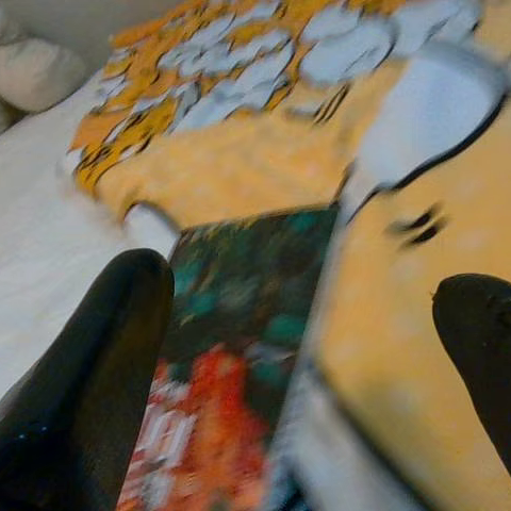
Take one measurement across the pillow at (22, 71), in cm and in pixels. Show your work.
Actual span ≈ 16.2 cm
Opposite edges: (6, 100), (42, 40)
Apparent span = √((42 - 6)² + (100 - 40)²) = 70 px
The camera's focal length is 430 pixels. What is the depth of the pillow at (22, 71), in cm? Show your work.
Distance from the camera = focal length · actual span / apparent span = 430 · 16.2 / 70 = 99.5 cm
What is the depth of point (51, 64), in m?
0.961
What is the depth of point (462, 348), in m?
0.094
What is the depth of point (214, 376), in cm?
20.9
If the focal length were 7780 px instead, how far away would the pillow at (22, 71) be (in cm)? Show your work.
Distance from the camera = focal length · actual span / apparent span = 7780 · 16.2 / 70 = 1800.5 cm
